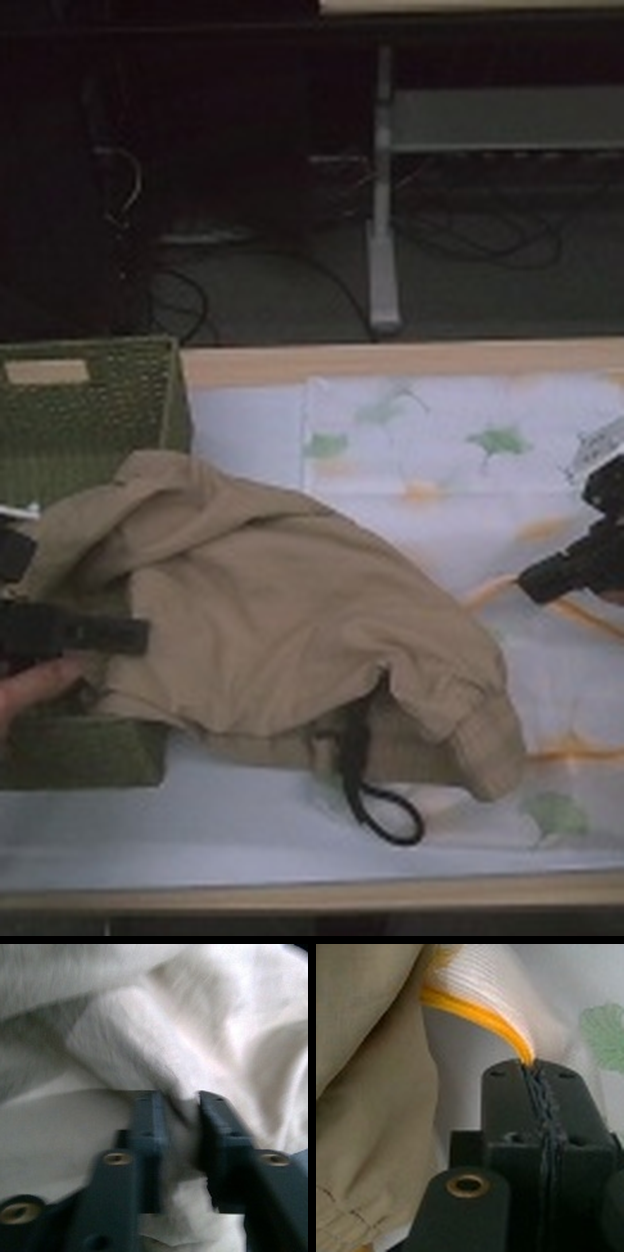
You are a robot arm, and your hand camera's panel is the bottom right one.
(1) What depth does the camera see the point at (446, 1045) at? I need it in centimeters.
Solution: 21.8
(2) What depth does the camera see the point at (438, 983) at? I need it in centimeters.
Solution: 14.9
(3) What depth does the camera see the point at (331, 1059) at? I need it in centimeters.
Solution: 12.5
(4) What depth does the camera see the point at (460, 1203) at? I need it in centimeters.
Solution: 7.0
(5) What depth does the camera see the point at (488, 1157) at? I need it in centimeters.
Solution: 8.3
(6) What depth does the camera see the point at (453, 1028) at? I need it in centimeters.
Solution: 21.6
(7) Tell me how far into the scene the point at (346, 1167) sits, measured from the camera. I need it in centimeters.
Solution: 16.0
